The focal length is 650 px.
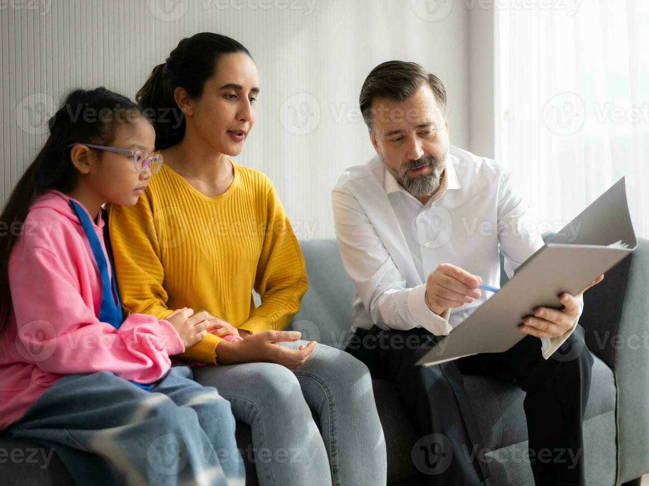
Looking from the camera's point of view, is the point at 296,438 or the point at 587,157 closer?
the point at 296,438

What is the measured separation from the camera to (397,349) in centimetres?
158

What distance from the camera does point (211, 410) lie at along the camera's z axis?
3.81 ft

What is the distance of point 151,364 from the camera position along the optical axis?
1228 mm

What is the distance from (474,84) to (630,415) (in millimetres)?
1635

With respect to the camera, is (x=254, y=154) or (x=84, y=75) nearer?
(x=84, y=75)

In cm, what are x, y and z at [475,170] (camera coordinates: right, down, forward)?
(43, -21, 187)

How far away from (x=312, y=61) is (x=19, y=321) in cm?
156

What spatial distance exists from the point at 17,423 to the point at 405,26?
7.06ft

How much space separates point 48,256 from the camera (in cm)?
119

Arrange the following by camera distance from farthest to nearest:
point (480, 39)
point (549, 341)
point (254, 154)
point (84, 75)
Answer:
point (480, 39) → point (254, 154) → point (84, 75) → point (549, 341)

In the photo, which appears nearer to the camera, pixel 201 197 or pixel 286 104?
pixel 201 197

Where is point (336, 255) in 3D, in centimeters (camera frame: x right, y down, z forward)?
(4, 4, 216)

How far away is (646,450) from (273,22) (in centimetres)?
183

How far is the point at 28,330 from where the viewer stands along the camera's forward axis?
1143 mm

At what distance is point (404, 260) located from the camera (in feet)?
5.89

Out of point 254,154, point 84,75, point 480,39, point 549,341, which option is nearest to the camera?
point 549,341

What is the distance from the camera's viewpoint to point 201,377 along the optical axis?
4.55ft

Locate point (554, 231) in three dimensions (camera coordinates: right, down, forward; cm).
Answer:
(89, -5, 251)

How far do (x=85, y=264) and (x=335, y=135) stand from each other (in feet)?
4.65

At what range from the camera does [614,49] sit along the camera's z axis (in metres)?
2.44

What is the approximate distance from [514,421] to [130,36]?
1.54 meters

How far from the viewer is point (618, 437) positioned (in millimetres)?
1876
